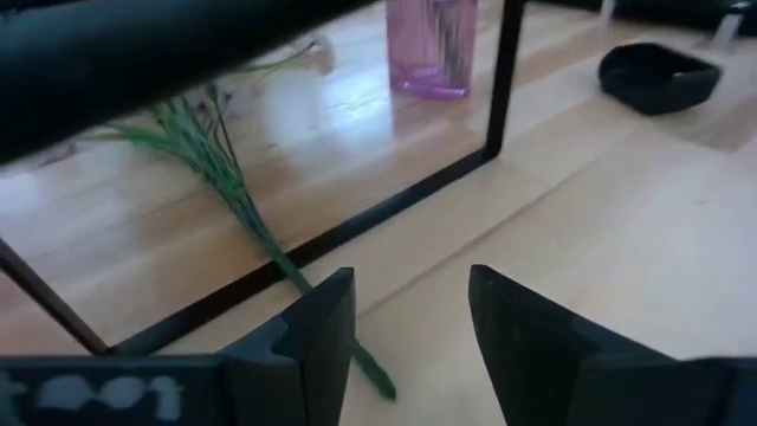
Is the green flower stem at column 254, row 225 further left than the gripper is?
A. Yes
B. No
A
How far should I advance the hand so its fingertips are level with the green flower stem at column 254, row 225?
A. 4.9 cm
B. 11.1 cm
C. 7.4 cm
C
